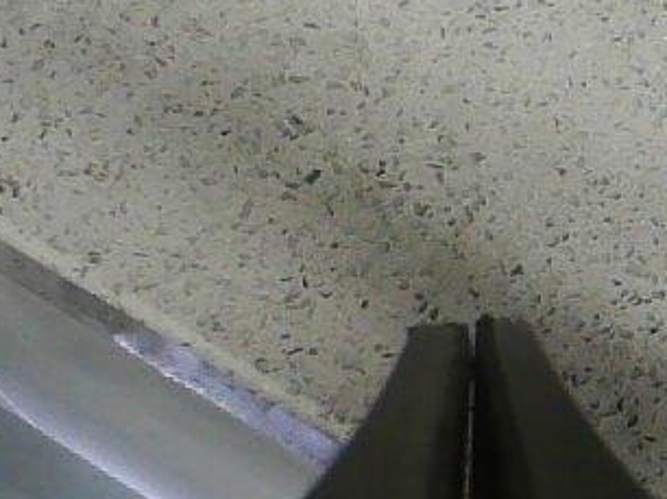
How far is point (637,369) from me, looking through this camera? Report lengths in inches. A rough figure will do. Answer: 8 in
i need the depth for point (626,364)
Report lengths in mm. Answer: 208 mm
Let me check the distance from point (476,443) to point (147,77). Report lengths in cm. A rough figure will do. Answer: 16 cm
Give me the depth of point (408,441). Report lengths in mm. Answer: 89 mm
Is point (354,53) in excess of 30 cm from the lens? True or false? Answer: False
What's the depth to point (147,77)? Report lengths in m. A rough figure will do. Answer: 0.24 m
